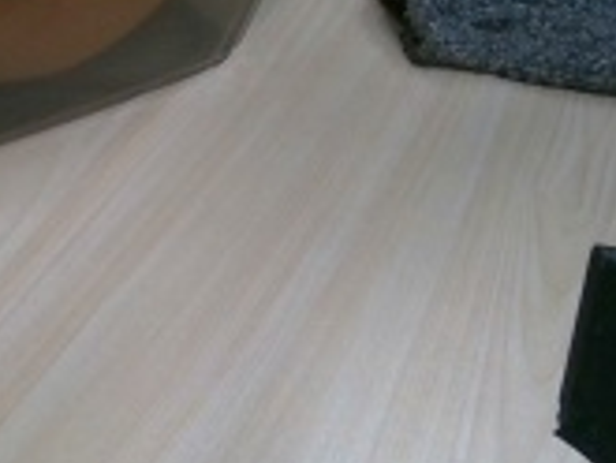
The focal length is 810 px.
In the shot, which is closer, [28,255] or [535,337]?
[28,255]

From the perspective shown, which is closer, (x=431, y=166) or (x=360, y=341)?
(x=360, y=341)

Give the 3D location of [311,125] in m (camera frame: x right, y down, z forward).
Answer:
(0.000, -0.041, 0.320)

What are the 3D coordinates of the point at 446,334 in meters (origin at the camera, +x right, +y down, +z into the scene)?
(0.040, 0.032, 0.266)

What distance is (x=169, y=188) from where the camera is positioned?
0.267 m

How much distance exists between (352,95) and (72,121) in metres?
0.123

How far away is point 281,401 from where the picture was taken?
0.225m

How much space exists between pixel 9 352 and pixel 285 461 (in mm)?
76

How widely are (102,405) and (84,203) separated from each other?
0.239 ft

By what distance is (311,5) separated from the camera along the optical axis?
15.28 inches

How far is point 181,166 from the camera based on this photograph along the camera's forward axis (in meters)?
0.277

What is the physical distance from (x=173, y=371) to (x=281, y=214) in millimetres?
79

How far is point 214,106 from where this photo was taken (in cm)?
30.7

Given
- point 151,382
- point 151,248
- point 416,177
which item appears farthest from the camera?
point 416,177

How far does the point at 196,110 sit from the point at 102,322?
0.110m

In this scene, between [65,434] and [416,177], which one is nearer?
[65,434]

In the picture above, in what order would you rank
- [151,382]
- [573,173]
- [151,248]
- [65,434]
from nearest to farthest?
[65,434]
[151,382]
[151,248]
[573,173]

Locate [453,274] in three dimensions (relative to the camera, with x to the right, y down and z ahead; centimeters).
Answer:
(4.6, 1.4, 28.8)

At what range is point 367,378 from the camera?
0.242m

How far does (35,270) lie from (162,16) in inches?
3.98

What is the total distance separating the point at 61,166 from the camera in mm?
256

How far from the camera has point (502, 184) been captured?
0.334 meters

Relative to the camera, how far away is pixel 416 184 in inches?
12.41
